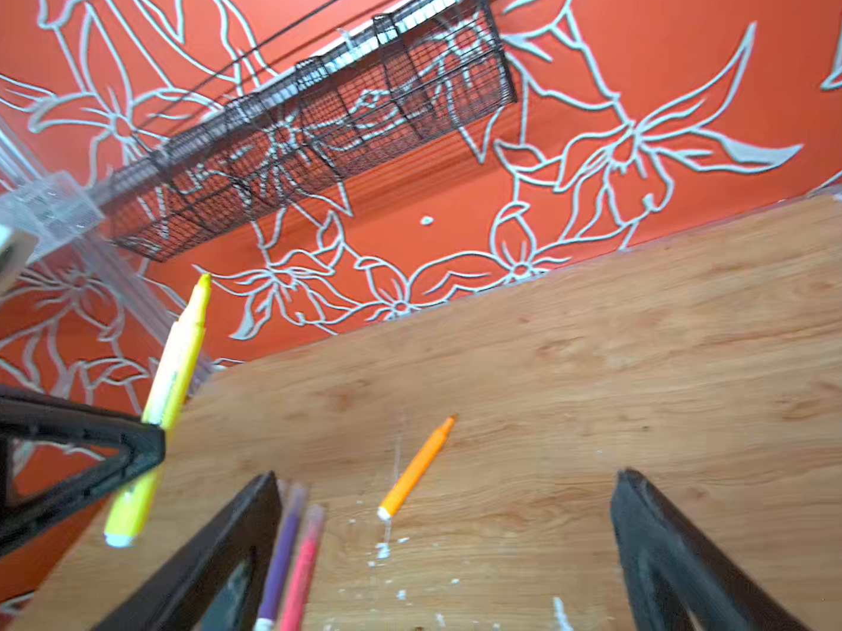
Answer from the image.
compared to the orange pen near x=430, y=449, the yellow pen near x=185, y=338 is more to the left in this shot.
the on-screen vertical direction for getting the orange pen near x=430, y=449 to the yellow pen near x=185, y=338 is up
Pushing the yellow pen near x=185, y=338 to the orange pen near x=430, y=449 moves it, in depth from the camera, farther
